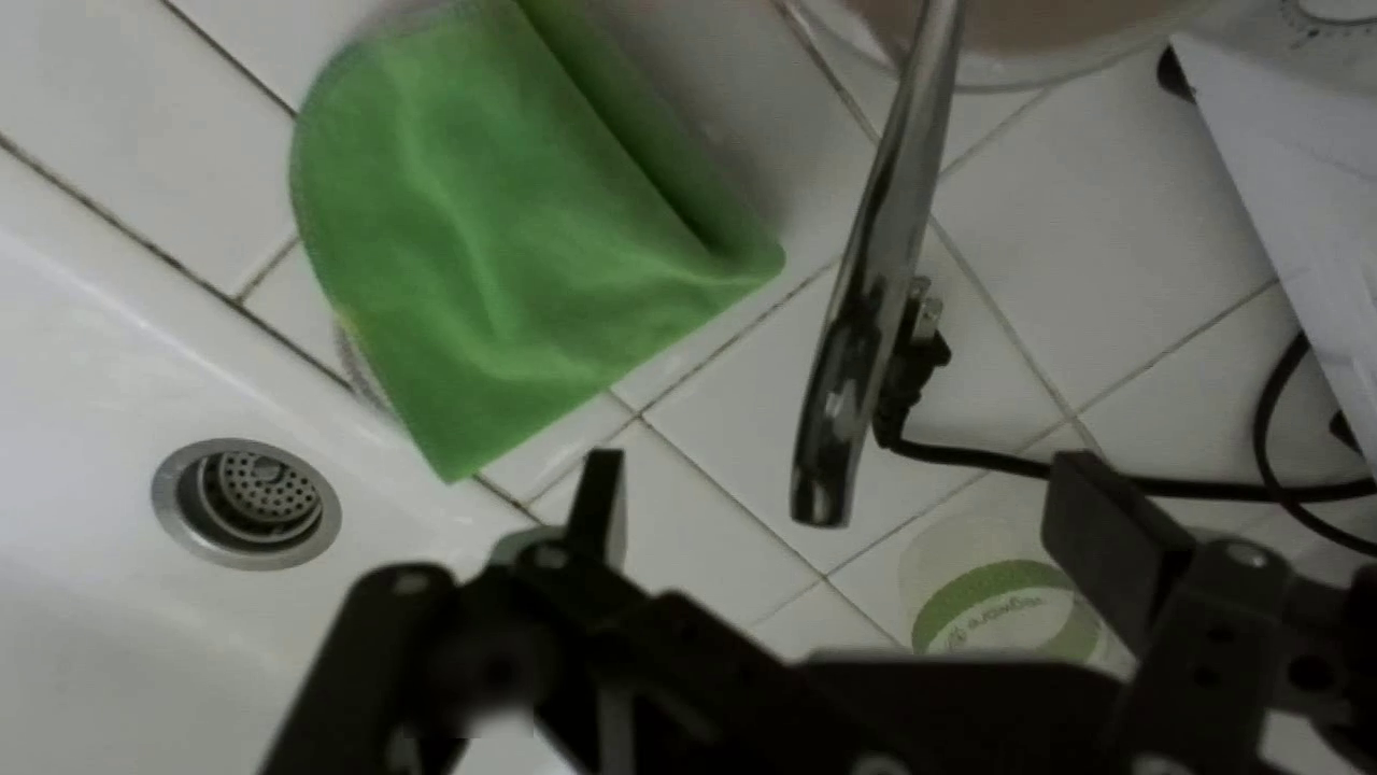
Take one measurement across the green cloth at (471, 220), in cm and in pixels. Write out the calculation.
Physical size: about 11.0 cm
Endpoints: (335, 311), (660, 94)
Size in pixels = sqrt((660 - 335)^2 + (311 - 94)^2) = 391 px
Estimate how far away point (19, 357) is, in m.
0.428
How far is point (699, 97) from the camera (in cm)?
21.3
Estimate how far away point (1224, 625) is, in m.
0.092
